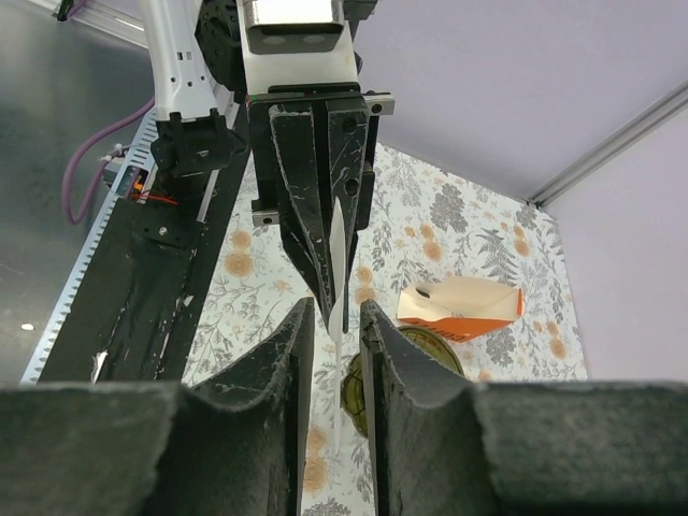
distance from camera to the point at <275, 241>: 64.2 centimetres
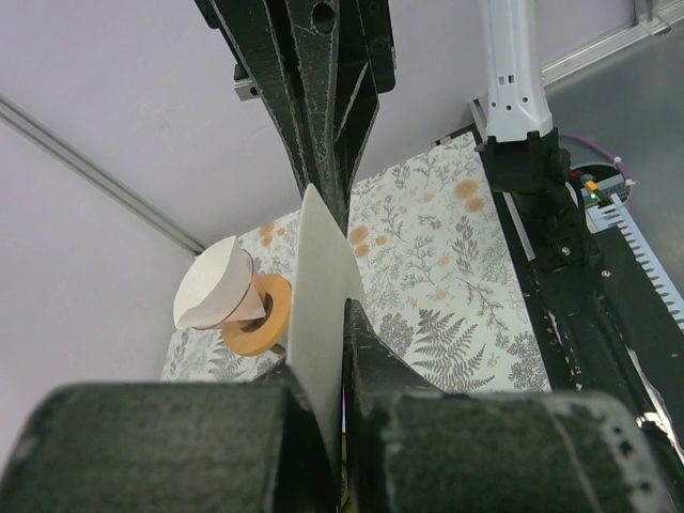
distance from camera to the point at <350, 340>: 10.7 centimetres
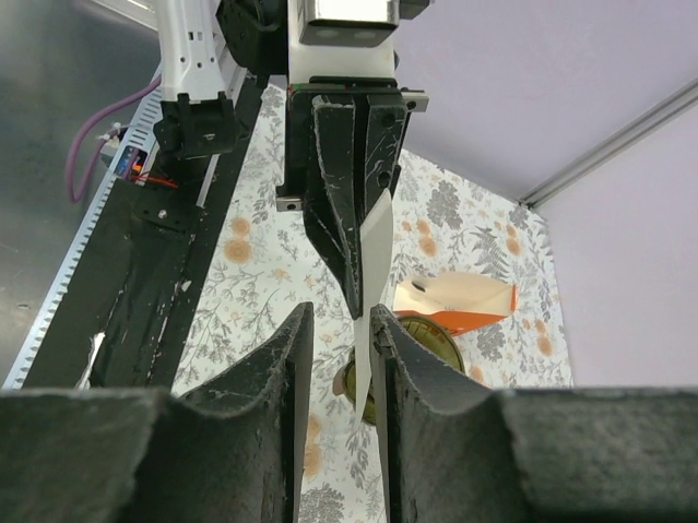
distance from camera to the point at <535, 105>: 83.7 centimetres
